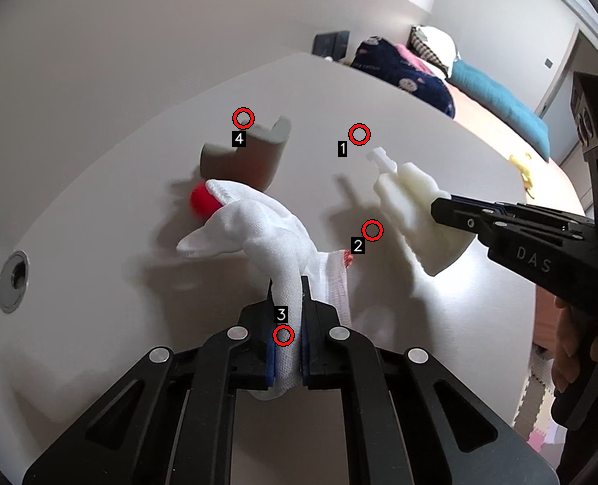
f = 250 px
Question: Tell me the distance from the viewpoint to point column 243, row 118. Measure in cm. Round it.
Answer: Estimated at 25 centimeters.

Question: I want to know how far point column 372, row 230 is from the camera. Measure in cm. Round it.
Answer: I'd say 20 centimeters.

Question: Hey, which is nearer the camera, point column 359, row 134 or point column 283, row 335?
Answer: The closer one is point column 283, row 335.

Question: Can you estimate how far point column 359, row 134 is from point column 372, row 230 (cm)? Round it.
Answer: approx 14 centimeters

